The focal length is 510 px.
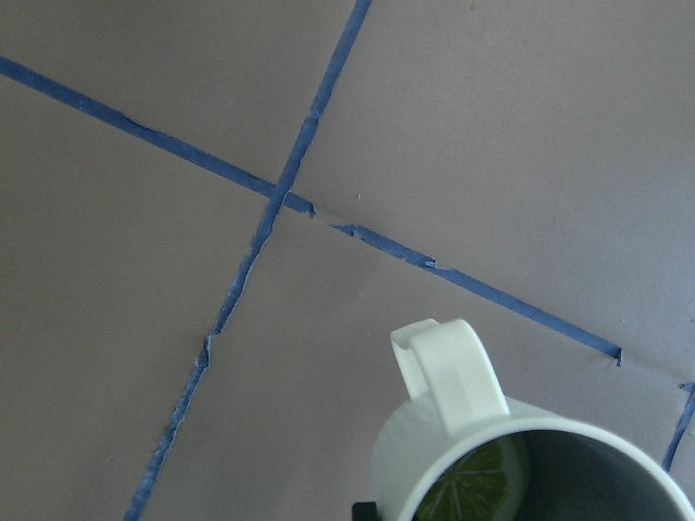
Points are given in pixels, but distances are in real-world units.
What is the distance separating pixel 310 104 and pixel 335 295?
0.133 m

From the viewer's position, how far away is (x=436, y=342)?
0.157 m

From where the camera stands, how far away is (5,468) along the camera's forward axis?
31.2 cm

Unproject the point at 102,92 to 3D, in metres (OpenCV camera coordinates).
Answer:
(-0.153, -0.107, 0.315)

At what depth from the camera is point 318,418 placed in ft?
1.173

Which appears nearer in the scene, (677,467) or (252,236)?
(252,236)

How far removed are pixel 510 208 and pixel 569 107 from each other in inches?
3.67

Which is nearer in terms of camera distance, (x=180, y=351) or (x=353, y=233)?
(x=180, y=351)

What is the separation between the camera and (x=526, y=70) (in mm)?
382

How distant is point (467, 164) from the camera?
0.375 metres

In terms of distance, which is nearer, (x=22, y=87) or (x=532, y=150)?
(x=22, y=87)

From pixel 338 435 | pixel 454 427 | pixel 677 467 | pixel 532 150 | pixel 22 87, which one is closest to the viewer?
pixel 454 427

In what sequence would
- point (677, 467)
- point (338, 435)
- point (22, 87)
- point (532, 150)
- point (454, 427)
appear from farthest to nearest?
point (677, 467)
point (532, 150)
point (338, 435)
point (22, 87)
point (454, 427)

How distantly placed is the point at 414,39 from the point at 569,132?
0.466 feet

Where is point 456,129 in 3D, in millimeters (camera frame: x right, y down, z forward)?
(80, -98, 372)

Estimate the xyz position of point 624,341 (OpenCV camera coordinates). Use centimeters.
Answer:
(22.8, 6.4, 41.5)

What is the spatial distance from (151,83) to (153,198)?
73 mm

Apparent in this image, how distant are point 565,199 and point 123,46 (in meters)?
0.333

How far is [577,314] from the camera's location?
15.87 inches

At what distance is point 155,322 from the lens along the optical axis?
12.93 inches

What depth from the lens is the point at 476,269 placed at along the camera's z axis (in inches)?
14.98

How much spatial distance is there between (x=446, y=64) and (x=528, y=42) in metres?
0.070

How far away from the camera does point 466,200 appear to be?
37.6cm
